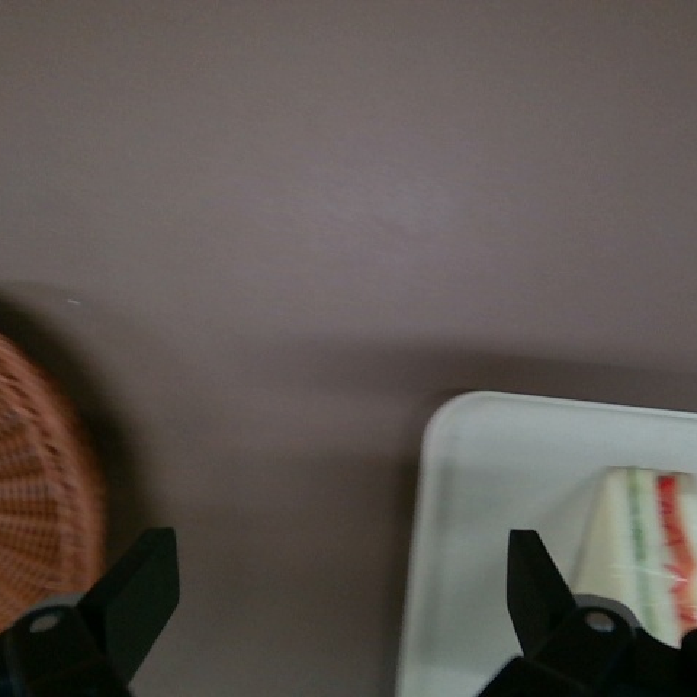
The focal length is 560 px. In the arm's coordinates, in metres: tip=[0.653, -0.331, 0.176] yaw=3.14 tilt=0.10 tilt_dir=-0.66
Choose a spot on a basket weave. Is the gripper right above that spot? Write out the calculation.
Basket weave: pixel (12, 522)
Spot straight below the gripper: (390, 414)
Offset right in the image ~ -0.234 m
Offset up in the image ~ -0.066 m
Image right, in the arm's axes = (cos(yaw), sin(yaw)) = (cos(3.14), sin(3.14)) = (-1.000, 0.002)
Image up, in the arm's axes = (-sin(yaw), cos(yaw)) = (-0.002, -1.000)
Move = offset right * image right + offset up * image up = -0.234 * (-1.000, 0.002) + (-0.066) * (-0.002, -1.000) = (0.234, 0.066) m
Goal = tip + move = (0.653, -0.331) + (0.234, 0.066) = (0.887, -0.265) m
Length of the move = sqrt(0.234**2 + 0.066**2) = 0.243 m
Lined up (within 0.02 m)? 0.243 >= 0.02, so no
